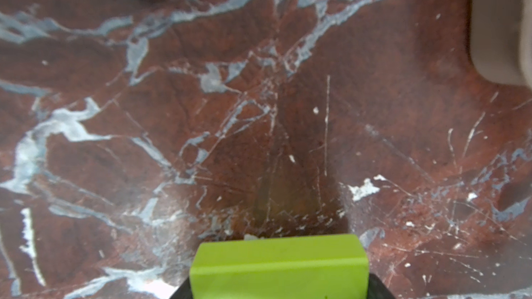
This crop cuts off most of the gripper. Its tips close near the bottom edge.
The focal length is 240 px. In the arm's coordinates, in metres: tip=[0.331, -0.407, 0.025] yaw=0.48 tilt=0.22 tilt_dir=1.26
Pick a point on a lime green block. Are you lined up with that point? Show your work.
Lime green block: pixel (282, 286)
Spot straight below the gripper: (282, 286)
Offset right in the picture ~ -0.002 m
Offset up in the picture ~ 0.011 m
Picture right, in the arm's axes = (cos(yaw), sin(yaw)) = (cos(0.48), sin(0.48)) = (0.887, 0.462)
Picture up, in the arm's axes = (-sin(yaw), cos(yaw)) = (-0.462, 0.887)
Move = offset right * picture right + offset up * picture up = -0.002 * (0.887, 0.462) + 0.011 * (-0.462, 0.887) = (-0.007, 0.009) m
Goal = tip + move = (0.331, -0.407) + (-0.007, 0.009) = (0.324, -0.398) m
Distance to move = sqrt((-0.007)**2 + 0.009**2) = 0.011 m
Lined up (within 0.02 m)? 0.011 < 0.02, so yes
